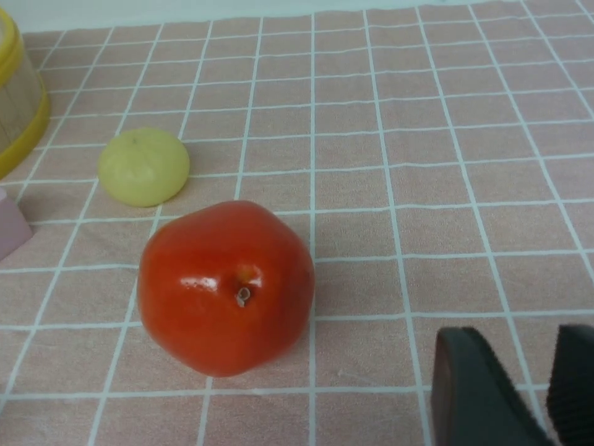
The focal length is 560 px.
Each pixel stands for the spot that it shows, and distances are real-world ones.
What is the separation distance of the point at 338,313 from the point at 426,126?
174mm

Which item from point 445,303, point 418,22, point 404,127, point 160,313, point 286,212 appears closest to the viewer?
point 160,313

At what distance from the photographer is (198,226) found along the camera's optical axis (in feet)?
0.78

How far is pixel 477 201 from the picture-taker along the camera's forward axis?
0.34 m

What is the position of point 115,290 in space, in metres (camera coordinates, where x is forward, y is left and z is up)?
(0.310, 0.101, -0.038)

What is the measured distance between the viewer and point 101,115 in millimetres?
439

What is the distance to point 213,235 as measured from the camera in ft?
0.76

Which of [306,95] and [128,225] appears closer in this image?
[128,225]

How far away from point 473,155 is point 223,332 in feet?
0.74

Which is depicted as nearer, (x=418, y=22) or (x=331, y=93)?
(x=331, y=93)

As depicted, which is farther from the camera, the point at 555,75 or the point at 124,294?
the point at 555,75

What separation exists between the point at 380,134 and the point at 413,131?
0.075ft

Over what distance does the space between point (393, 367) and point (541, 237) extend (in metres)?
0.12

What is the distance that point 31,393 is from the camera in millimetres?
267

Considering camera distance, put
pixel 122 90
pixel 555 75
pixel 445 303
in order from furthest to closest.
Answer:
pixel 122 90 → pixel 555 75 → pixel 445 303

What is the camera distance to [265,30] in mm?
526

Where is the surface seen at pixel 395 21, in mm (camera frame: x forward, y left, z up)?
(517, -89, 183)

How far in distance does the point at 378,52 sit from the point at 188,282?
33.0cm

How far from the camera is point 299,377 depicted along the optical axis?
0.866 feet

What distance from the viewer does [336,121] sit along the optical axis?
1.355ft

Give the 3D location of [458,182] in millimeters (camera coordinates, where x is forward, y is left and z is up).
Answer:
(354, -102, 25)

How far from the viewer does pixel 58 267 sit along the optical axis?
325 millimetres

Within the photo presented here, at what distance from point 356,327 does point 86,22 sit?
1.461ft
